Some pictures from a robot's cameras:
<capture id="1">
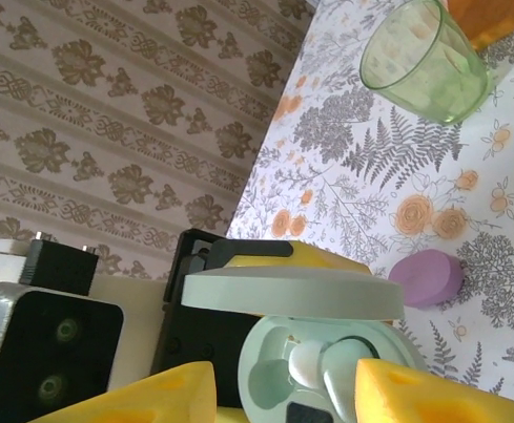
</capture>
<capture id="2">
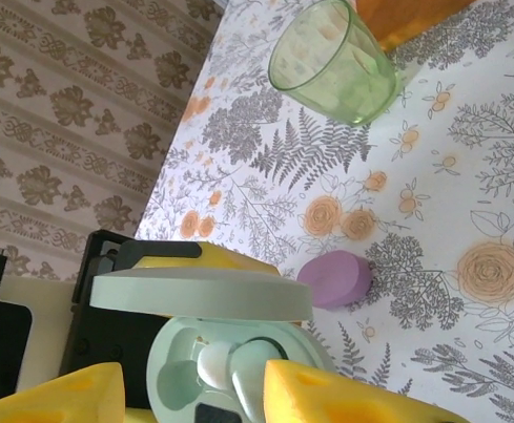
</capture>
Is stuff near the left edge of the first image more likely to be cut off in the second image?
yes

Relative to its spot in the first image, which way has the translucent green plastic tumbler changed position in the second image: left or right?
left

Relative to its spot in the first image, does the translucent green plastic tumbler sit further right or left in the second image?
left

